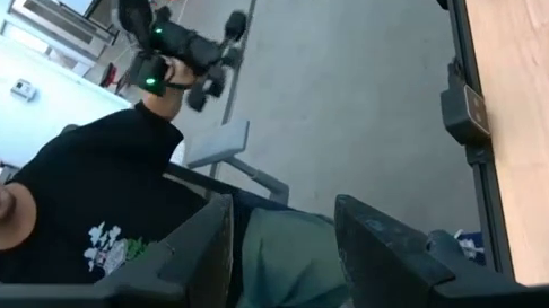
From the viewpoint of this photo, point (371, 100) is 1.7 meters away.
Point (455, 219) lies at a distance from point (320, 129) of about 0.9 meters.
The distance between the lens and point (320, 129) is 1.9 meters.
